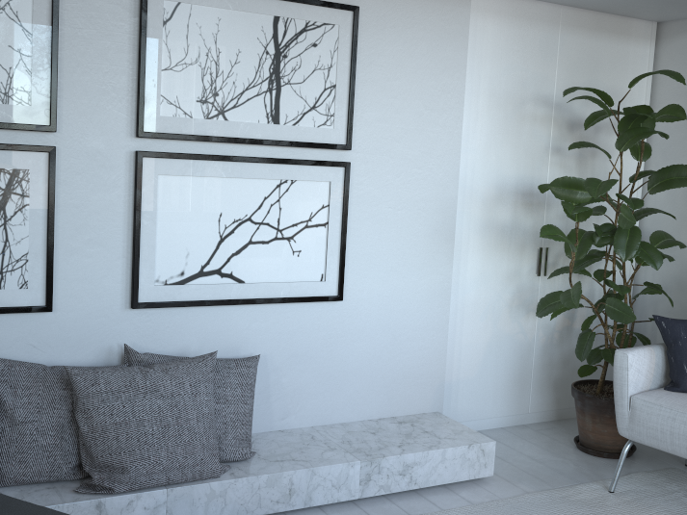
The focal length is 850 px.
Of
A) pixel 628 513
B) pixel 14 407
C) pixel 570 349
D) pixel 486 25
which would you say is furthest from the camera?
pixel 570 349

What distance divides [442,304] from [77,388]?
59.1 inches

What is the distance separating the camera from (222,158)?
9.59ft

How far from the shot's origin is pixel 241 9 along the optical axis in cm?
289

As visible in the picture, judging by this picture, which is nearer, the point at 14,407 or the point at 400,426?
the point at 14,407

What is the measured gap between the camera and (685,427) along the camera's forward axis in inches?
114

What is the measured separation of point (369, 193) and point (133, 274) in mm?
935

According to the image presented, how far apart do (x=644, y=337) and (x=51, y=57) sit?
98.1 inches

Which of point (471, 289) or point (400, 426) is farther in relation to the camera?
point (471, 289)

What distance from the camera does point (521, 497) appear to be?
3047mm

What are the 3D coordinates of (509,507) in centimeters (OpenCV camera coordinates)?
(57, 87, 295)

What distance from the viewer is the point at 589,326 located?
12.2ft

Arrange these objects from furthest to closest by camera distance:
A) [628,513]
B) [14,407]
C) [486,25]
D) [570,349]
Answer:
[570,349]
[486,25]
[628,513]
[14,407]

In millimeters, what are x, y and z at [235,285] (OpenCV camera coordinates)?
(-378, 98, 3012)

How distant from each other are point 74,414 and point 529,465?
69.5 inches

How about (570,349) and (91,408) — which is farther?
(570,349)

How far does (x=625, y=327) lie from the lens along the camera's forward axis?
3.56 metres

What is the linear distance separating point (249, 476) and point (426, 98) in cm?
156

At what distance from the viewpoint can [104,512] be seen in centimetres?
252

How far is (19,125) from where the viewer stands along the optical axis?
2.61 meters

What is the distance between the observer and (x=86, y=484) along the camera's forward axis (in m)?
2.58

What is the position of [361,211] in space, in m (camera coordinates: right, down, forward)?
(0.07, -0.18, 3.23)

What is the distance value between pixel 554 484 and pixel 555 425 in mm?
744
